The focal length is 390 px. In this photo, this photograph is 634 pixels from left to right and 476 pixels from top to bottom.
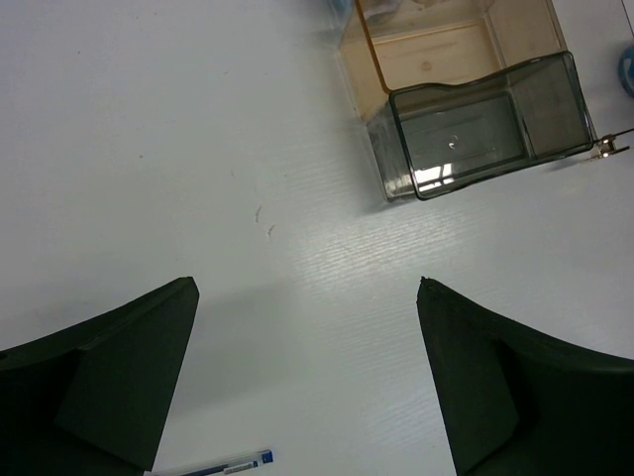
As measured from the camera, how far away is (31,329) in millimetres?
279

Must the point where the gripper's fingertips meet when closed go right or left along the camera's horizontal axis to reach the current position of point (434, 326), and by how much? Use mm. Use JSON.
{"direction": "right", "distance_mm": 44}

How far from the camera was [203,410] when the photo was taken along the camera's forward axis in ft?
0.969

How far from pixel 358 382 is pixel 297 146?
202 millimetres

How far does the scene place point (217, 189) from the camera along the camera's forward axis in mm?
311

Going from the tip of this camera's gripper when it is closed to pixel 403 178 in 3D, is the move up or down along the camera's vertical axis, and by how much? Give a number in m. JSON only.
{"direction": "up", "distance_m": 0.063}

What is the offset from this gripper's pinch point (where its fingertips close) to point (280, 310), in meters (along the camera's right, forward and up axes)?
(-0.025, 0.163, -0.040)

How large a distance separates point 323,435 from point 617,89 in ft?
1.442

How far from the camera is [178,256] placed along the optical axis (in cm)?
30.2

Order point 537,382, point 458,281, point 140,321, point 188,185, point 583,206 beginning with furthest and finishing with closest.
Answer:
point 583,206 > point 458,281 > point 188,185 > point 140,321 > point 537,382

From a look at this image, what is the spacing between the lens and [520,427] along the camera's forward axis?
0.238 feet

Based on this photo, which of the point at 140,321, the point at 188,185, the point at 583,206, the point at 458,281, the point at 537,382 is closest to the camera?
the point at 537,382

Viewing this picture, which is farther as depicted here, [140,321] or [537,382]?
[140,321]

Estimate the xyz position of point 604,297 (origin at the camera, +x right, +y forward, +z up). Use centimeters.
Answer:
(27.3, 36.9, -5.6)

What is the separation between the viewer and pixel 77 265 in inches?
11.33

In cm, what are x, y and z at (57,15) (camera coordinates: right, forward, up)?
(-20.5, 30.0, 17.4)

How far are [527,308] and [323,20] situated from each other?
0.318m

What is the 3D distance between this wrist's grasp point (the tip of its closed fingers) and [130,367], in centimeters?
6.7

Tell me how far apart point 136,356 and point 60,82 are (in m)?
0.288

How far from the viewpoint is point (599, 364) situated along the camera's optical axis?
63 mm

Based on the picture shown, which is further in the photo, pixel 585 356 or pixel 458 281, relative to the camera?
pixel 458 281

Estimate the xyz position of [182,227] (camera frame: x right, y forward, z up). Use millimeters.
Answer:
(-108, 304, 9)

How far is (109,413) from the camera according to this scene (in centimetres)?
9.1

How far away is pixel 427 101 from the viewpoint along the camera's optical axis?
33.9 cm

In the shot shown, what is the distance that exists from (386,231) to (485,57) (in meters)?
0.196

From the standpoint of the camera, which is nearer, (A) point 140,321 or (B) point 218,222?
(A) point 140,321

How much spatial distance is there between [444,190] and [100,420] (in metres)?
0.252
